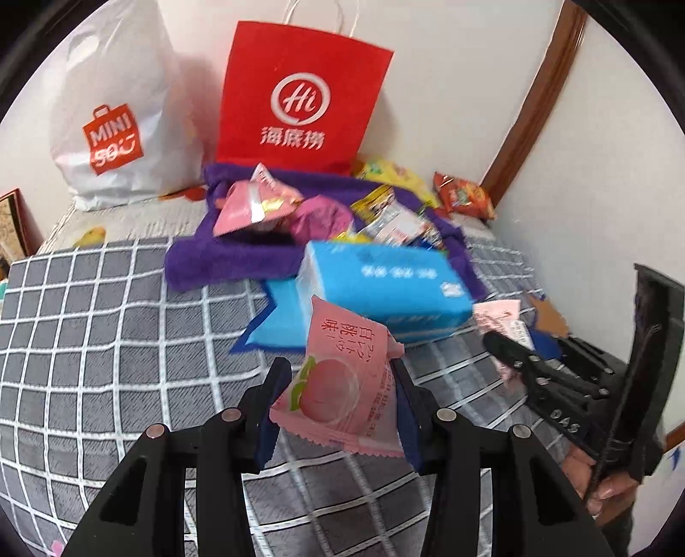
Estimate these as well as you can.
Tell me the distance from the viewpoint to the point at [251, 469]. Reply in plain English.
The camera is 62 mm from the point at [251, 469].
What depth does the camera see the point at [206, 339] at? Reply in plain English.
The camera is 200 mm from the point at [206, 339].
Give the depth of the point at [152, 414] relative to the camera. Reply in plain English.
144 mm from the camera.
